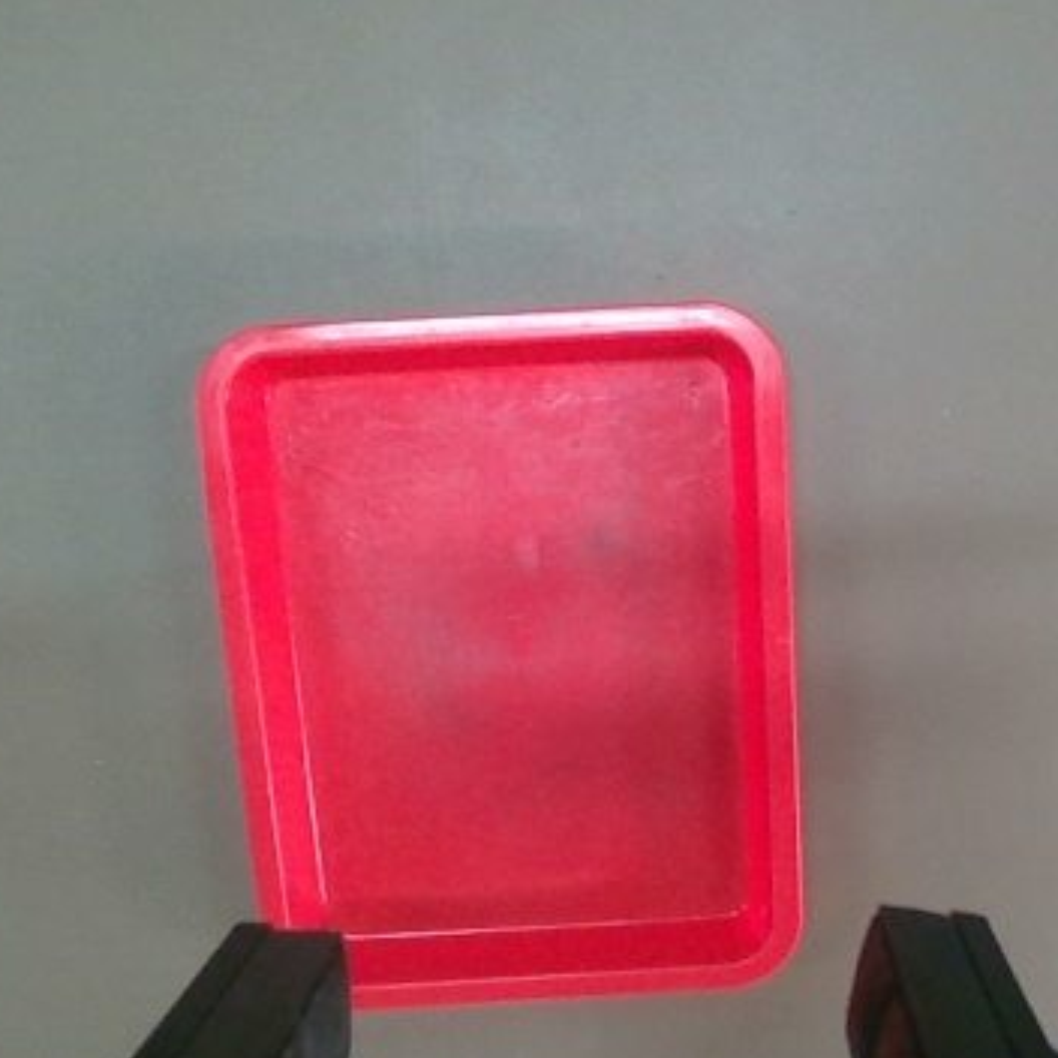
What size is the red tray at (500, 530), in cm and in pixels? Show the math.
True size ≈ 33.2 cm
Edge pixels: (486, 315), (522, 997)
Size in the image = √((522 − 486)² + (997 − 315)²) = 683 px
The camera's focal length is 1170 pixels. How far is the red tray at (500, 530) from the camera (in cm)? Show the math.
Distance = focal length × true size / size in the image = 1170 × 33.2 / 683 = 56.9 cm
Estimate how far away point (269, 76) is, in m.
0.521
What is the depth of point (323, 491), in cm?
55.6
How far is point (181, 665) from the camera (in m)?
0.572
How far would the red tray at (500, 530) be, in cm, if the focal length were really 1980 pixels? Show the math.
Distance = focal length × true size / size in the image = 1980 × 33.2 / 683 = 96.2 cm
